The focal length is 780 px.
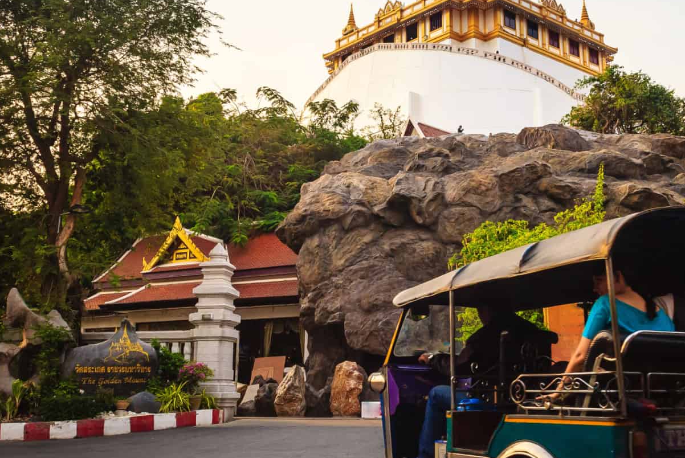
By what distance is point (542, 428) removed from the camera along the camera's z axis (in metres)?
4.15

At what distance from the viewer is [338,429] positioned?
549 inches

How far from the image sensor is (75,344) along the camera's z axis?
1547 cm

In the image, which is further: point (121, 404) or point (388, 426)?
point (121, 404)

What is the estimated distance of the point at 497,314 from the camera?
5.40m

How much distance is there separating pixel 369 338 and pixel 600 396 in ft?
61.4

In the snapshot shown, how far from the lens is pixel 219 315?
17339 mm

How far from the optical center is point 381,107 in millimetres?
51003

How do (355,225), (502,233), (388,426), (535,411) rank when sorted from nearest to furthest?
(535,411) < (388,426) < (502,233) < (355,225)

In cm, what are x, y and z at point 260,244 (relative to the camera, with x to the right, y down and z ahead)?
(-312, 57, 3009)

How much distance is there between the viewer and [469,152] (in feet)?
87.8

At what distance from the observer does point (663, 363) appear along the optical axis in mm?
4016

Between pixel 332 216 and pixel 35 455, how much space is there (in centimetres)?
1482

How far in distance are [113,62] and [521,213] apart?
13.0m

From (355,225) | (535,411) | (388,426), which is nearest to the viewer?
(535,411)

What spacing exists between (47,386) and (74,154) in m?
5.06

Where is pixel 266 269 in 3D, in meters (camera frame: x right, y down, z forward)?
(-2.67, 1.44, 27.97)

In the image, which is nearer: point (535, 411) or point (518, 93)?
point (535, 411)

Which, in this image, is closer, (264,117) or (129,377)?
(129,377)

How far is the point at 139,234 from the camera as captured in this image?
18897mm

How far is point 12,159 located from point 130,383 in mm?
5349

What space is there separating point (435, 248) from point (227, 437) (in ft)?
41.0

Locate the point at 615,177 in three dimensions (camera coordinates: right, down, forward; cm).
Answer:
(911, -172, 2546)
